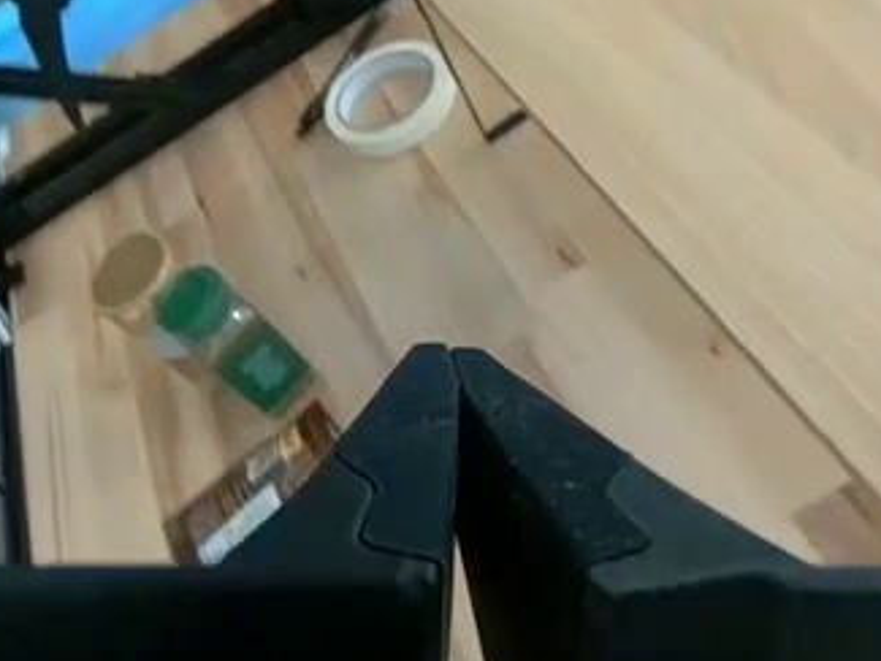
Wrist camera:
Rejecting the object shown higher in the frame, which of the white tape roll or the jar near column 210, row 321 would be chosen? The jar.
Reading across the image the way English is read, which one comes later, the jar or the white tape roll? The white tape roll.
If I pad the canvas so the jar ends up centred, which side needs no padding, right or left? Right.
Pulling a blind down over this picture from the top, which disappears first: the jar or the white tape roll? The white tape roll.
